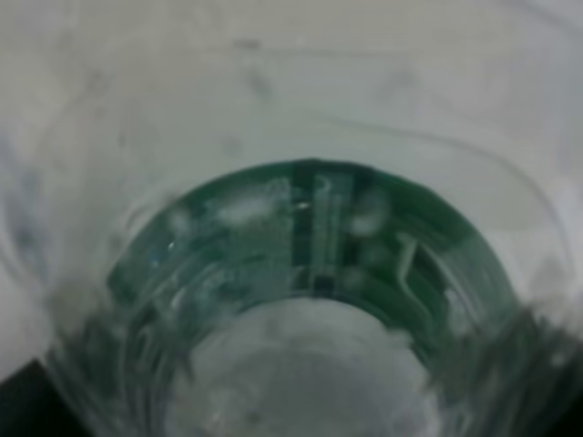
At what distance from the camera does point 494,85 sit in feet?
0.770

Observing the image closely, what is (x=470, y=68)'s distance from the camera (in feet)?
0.794

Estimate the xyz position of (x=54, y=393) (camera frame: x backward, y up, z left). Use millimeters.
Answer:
(-103, -32, 44)

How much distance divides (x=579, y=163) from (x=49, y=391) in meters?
0.192

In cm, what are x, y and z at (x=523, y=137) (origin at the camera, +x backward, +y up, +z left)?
(-21.5, 3.3, -9.1)

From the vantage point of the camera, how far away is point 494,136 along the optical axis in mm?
217

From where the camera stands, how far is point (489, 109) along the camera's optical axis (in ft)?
0.735

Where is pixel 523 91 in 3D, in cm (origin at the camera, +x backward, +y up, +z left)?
(-23.3, 5.5, -9.8)

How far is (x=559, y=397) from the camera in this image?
10.7 centimetres

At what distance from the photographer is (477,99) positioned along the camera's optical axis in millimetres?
228

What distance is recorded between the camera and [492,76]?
0.784 feet

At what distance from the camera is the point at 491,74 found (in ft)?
0.788

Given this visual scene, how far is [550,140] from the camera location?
0.703 ft
